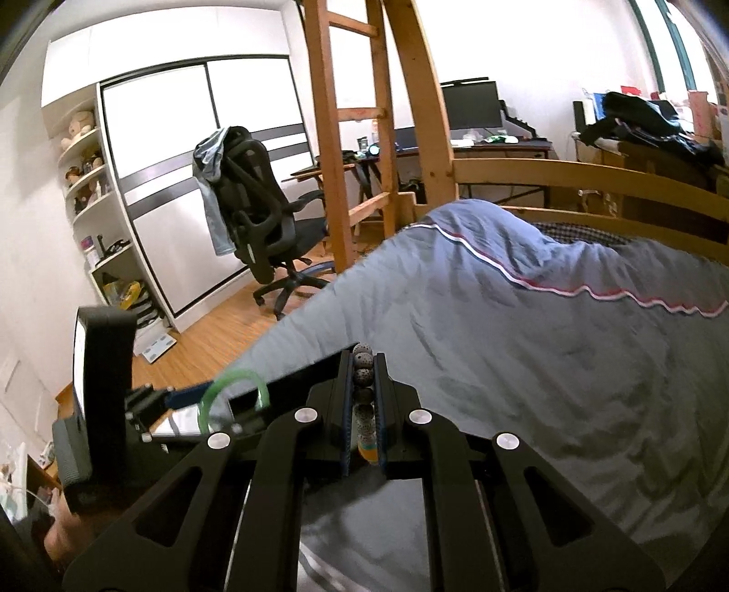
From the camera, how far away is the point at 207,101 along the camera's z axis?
1519 millimetres

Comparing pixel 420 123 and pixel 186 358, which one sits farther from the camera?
pixel 186 358

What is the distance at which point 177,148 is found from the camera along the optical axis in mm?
1464

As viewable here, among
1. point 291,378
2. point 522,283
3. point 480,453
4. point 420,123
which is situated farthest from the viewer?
point 420,123

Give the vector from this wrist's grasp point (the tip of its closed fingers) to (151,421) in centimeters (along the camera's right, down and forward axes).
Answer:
(-16.6, 6.2, 2.5)

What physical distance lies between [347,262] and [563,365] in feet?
1.861

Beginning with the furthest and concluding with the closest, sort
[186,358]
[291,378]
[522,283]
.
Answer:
[186,358], [522,283], [291,378]

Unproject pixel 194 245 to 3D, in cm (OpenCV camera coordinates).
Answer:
(-123.8, -36.2, 175.7)

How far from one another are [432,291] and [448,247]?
0.348 feet

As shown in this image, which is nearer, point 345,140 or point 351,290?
point 351,290

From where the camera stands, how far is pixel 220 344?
4.926ft

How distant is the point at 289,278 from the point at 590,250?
156.5cm

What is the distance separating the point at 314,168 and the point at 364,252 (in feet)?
2.439

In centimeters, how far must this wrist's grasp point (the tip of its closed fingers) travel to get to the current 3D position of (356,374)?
1.6

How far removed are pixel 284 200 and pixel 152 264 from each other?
1089mm

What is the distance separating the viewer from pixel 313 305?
1.466 ft

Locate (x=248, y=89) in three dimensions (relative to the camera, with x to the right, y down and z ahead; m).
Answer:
(-0.982, -1.738, 1.755)

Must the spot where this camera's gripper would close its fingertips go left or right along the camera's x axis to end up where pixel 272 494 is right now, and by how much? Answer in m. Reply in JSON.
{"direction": "left", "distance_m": 0.022}

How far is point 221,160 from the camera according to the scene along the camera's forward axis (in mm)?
1081

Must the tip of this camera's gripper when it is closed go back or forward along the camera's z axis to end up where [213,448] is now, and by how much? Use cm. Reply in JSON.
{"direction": "back", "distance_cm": 6.8}

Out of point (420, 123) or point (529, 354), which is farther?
point (420, 123)

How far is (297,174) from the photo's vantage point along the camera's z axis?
1.960 m

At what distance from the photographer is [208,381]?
23.6cm

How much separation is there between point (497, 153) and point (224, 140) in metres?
1.413

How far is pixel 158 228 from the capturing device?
4.923 feet

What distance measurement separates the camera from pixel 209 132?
162.6 centimetres

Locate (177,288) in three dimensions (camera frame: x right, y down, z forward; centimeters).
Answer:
(-134.1, -4.3, 169.1)
